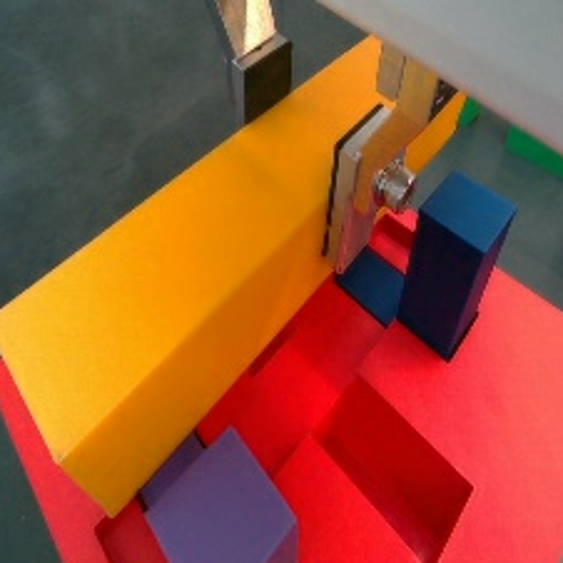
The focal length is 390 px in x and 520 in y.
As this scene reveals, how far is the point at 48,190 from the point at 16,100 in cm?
5.5

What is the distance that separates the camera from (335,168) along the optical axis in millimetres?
114

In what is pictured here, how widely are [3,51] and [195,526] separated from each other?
320mm

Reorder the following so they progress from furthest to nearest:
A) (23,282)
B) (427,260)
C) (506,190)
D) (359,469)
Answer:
(506,190) → (23,282) → (359,469) → (427,260)

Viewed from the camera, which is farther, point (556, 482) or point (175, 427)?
point (556, 482)

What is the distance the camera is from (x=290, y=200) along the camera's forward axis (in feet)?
0.39

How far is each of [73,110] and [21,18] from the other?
0.06 m

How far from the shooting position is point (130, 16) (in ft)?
1.11

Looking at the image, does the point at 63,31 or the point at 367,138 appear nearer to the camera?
the point at 367,138

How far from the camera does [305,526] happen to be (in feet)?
0.51

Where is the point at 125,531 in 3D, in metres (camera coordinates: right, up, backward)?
(-0.067, -0.081, -0.165)

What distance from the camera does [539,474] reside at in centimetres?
16.4

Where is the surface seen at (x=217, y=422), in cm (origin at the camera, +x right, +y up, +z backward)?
(-3.1, -5.1, -19.0)

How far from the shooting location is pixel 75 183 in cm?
31.2

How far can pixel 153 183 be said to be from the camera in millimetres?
344

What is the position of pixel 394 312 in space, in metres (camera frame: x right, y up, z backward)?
(0.064, -0.013, -0.222)

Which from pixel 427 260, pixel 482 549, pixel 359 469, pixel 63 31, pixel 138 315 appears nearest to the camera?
pixel 138 315

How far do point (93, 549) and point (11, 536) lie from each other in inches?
3.65

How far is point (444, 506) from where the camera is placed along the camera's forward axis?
18.1 centimetres

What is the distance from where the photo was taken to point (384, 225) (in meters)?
0.26

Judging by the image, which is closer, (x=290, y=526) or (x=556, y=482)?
(x=290, y=526)

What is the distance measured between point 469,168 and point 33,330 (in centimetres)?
37.1

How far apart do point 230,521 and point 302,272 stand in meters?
0.06
